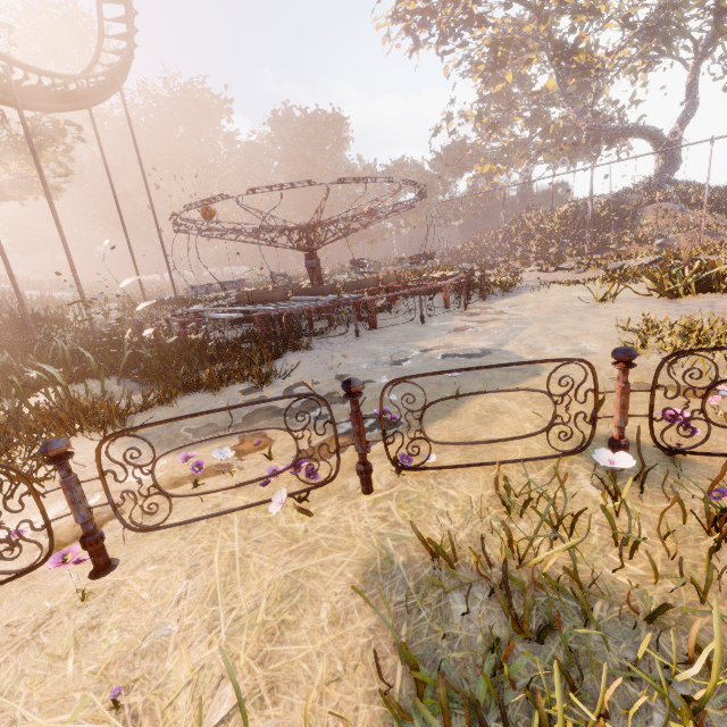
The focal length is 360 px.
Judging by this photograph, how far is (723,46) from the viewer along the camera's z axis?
25938 mm

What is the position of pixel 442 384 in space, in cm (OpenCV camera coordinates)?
(116, 31, 534)

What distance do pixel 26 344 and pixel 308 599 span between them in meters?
17.6

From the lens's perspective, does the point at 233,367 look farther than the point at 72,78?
No

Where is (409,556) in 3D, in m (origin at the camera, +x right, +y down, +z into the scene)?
(0.30, 1.24, 2.35)

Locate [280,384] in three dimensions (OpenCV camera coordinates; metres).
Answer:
(-1.48, 0.37, 6.44)

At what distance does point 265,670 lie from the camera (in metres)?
1.86

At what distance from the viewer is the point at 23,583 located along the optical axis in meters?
2.62

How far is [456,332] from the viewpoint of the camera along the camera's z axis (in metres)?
8.59

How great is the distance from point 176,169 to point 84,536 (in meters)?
70.7

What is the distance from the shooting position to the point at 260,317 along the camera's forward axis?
1011 cm

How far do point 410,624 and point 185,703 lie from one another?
1.18 m

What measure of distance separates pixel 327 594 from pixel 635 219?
38.2 m

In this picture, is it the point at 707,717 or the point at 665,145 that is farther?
the point at 665,145

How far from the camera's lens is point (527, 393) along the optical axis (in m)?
4.63

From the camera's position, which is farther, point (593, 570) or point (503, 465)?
point (503, 465)

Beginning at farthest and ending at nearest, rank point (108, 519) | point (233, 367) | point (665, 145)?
1. point (665, 145)
2. point (233, 367)
3. point (108, 519)

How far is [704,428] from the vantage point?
327 centimetres

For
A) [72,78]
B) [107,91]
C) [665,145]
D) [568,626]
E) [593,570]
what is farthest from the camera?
[665,145]

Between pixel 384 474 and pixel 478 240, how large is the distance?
50.5 metres

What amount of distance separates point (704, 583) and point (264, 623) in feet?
7.92

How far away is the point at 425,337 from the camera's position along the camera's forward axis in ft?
27.8

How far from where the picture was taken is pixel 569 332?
695cm
